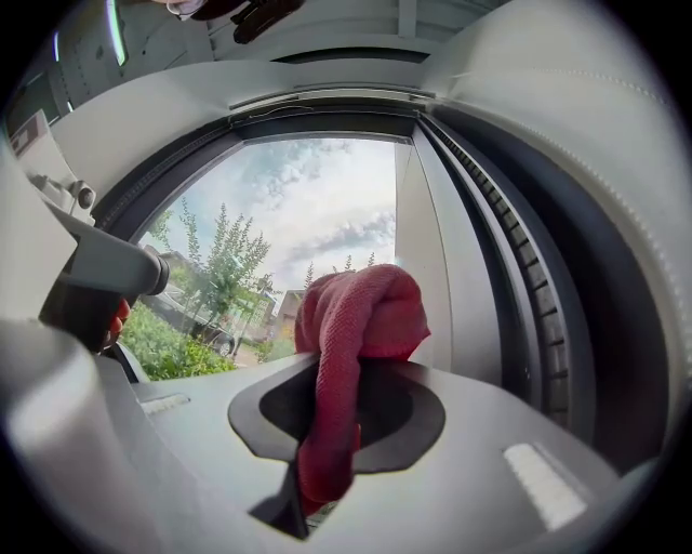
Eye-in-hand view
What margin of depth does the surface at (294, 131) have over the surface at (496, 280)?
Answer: Just about 0.35 m.
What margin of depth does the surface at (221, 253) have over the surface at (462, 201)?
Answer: Just about 2.36 m.
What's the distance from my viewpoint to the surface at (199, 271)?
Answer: I'd estimate 2.34 m.
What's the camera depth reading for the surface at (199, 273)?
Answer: About 2.35 m from the camera.
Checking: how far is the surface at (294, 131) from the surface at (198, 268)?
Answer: They're about 3.08 m apart.
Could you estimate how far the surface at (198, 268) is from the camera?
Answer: About 2.31 m from the camera.
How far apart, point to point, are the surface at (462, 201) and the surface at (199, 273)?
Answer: It comes to 3.51 m.
